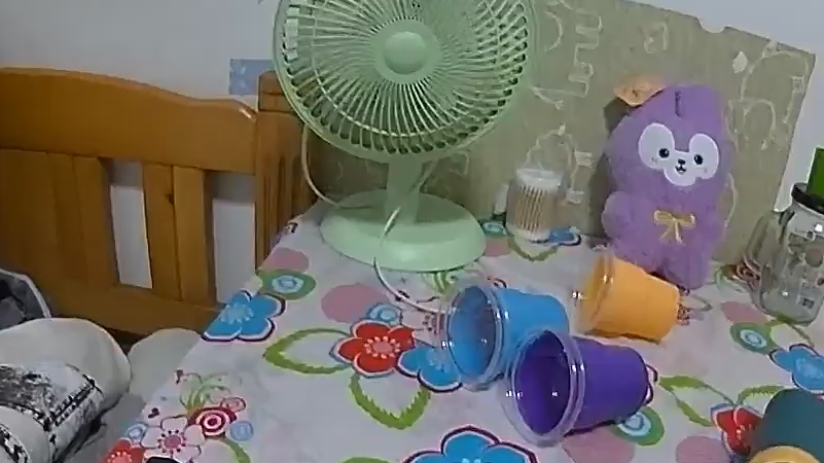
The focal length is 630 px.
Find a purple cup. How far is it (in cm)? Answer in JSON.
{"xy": [611, 383], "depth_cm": 40.1}
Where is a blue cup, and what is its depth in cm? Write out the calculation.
Position in the image: (486, 327)
Edges: (449, 351), (539, 293)
Size in pixels = √((539 − 449)² + (351 − 293)²) = 107 px
Actual size ≈ 8.3 cm
Depth = focal length × actual size / size in pixels = 630 × 8.3 / 107 = 48.9 cm
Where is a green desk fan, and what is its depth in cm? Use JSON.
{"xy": [405, 26], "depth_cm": 46.9}
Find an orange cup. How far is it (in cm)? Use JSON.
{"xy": [622, 299], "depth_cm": 52.2}
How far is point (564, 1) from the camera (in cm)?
64.8
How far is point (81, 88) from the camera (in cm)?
69.1
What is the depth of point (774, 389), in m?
0.508
